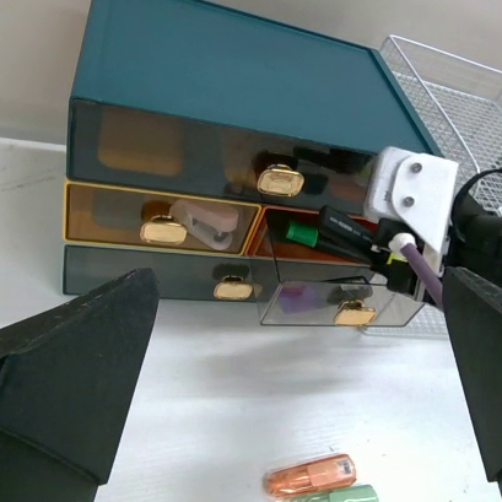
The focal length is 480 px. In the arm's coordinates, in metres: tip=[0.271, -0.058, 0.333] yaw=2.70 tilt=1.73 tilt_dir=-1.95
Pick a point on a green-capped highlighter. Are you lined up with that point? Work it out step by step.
Green-capped highlighter: at (351, 495)
Where the gripper would land if lowered straight down: below the image
Gap right in the image ≈ 0.163 m
Gap up in the image ≈ 0.062 m
Image right, in the arm's axes = (cos(yaw), sin(yaw)) = (cos(2.70), sin(2.70)) = (-0.904, 0.427)
Image up, in the arm's axes = (-sin(yaw), cos(yaw)) = (-0.427, -0.904)
Move = gap right × image right + gap up × image up = 0.163 × (-0.904, 0.427) + 0.062 × (-0.427, -0.904) = (-0.174, 0.014) m
Goal = tip + move = (0.271, -0.058) + (-0.174, 0.014) = (0.097, -0.044) m
Distance to move = √((-0.174)² + 0.014²) = 0.175 m
Lined up (within 0.02 m)? 0.175 ≥ 0.02, so no
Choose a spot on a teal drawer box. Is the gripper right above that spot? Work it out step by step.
Teal drawer box: at (201, 98)
Where the gripper would land if lowered straight down: below the image
Gap right in the image ≈ -0.055 m
Gap up in the image ≈ 0.252 m
Image right, in the arm's axes = (cos(yaw), sin(yaw)) = (cos(2.70), sin(2.70)) = (-0.904, 0.427)
Image up, in the arm's axes = (-sin(yaw), cos(yaw)) = (-0.427, -0.904)
Move = gap right × image right + gap up × image up = -0.055 × (-0.904, 0.427) + 0.252 × (-0.427, -0.904) = (-0.058, -0.251) m
Goal = tip + move = (0.271, -0.058) + (-0.058, -0.251) = (0.213, -0.309) m
Distance to move = √((-0.058)² + (-0.251)²) = 0.258 m
Lined up (within 0.02 m)? 0.258 ≥ 0.02, so no
